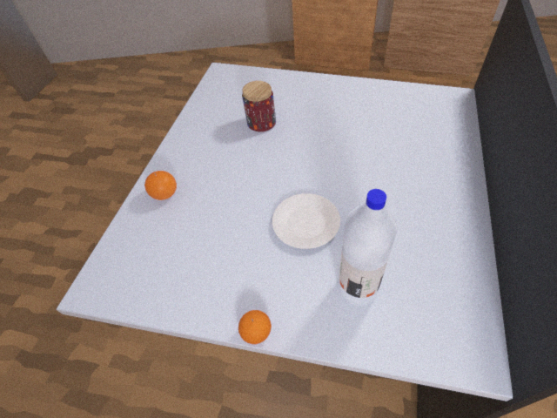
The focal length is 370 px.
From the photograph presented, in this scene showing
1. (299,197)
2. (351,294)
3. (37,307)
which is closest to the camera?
(351,294)

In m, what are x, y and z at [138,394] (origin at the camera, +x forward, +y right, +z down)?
(1.486, -0.533, 0.712)

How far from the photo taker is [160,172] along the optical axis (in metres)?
0.959

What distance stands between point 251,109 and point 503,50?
0.708 meters

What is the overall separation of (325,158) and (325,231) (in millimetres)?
251

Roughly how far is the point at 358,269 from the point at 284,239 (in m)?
0.254

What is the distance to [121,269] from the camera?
877 mm

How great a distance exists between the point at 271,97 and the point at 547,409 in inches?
58.96

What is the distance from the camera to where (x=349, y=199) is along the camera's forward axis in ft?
3.101

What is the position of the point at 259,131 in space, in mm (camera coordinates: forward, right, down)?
(1125, -54, -231)

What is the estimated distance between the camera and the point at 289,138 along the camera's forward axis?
1.102 m

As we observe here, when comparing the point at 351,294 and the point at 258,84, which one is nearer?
the point at 351,294

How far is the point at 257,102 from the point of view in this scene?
1.042 metres

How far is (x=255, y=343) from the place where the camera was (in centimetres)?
71.7

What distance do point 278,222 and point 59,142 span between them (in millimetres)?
2084

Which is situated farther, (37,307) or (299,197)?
(37,307)

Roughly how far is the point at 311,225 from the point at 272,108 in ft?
1.276

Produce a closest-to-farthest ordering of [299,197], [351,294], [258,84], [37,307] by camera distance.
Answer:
[351,294] < [299,197] < [258,84] < [37,307]

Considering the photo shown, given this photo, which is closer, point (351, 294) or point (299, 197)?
point (351, 294)

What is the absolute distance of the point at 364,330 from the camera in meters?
0.739

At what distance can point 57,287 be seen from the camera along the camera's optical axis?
1805 mm

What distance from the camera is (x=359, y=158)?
103.1 centimetres

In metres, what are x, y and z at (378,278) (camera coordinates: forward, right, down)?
(0.685, 0.188, 0.130)
